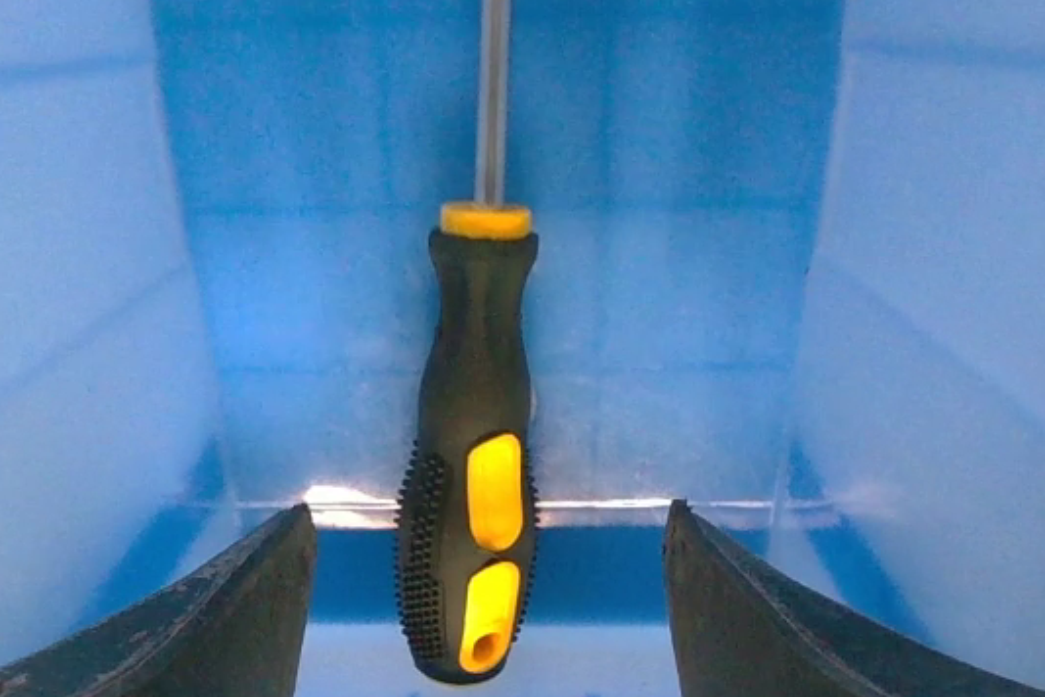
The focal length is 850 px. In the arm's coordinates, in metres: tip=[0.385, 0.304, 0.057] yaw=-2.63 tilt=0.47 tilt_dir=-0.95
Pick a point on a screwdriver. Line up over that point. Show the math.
Screwdriver: at (468, 488)
Where the gripper would land: (491, 487)
Gap right in the picture ≈ -0.004 m
Gap up in the picture ≈ 0.000 m
Picture right, in the arm's axes = (cos(yaw), sin(yaw)) = (cos(-2.63), sin(-2.63)) = (-0.872, -0.490)
Picture up, in the arm's axes = (-sin(yaw), cos(yaw)) = (0.490, -0.872)
Move = gap right × picture right + gap up × picture up = -0.004 × (-0.872, -0.490) + 0.000 × (0.490, -0.872) = (0.003, 0.002) m
Target = tip + move = (0.385, 0.304) + (0.003, 0.002) = (0.388, 0.306) m
Distance to move = √(0.003² + 0.002²) = 0.004 m
Already lined up (within 0.02 m)? 0.004 < 0.02, so yes
